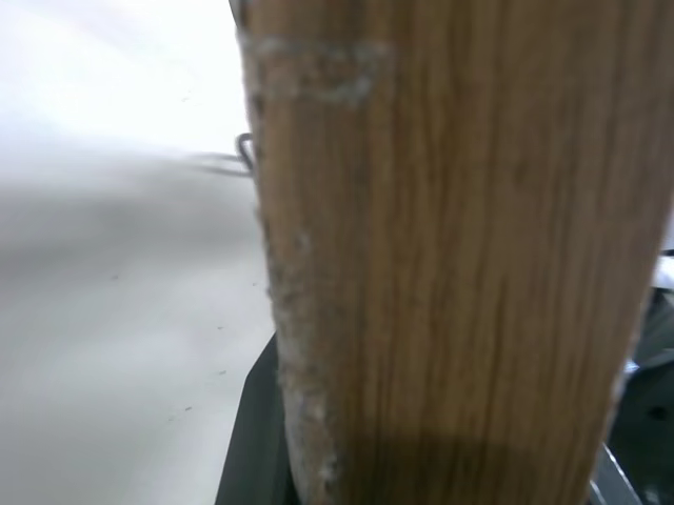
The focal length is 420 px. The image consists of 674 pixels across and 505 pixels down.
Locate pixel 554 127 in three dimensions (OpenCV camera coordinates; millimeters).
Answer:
(21, -12, 40)

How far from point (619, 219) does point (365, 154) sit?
0.03 meters

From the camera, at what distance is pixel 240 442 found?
61mm

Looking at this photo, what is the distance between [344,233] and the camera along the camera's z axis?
45 millimetres

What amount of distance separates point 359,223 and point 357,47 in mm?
17

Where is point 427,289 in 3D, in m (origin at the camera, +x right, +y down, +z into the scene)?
(0.010, 0.004, 0.047)

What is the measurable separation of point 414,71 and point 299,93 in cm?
1.1

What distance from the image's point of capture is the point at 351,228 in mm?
45

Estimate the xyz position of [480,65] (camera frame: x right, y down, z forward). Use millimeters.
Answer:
(13, -18, 39)

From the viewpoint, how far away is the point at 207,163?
29.2 centimetres

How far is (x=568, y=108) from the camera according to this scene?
0.04 metres

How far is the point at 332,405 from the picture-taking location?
0.173 feet

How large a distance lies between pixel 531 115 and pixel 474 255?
1.5cm

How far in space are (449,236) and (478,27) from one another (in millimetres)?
20

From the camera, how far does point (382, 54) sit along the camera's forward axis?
0.128ft

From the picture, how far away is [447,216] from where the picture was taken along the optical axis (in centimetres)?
4.4

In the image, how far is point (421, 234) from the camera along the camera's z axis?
45 mm
